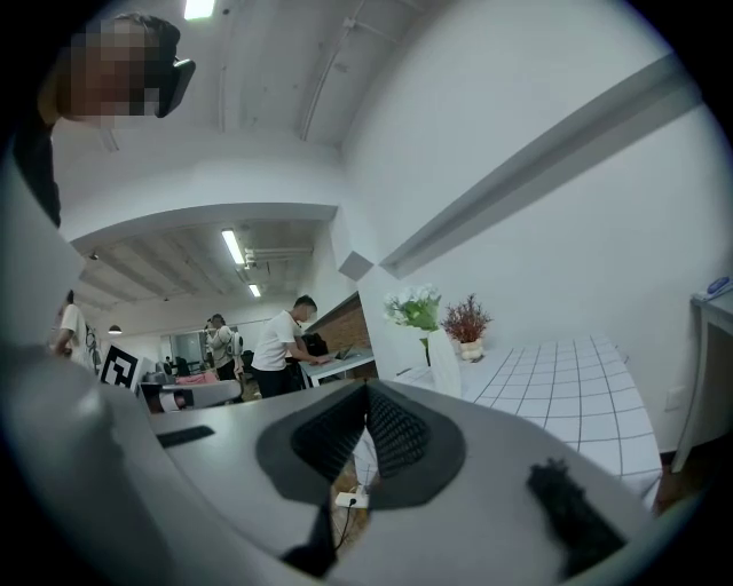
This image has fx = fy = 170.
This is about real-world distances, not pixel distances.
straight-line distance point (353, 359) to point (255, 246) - 130.3 inches
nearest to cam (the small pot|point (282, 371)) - the small pot
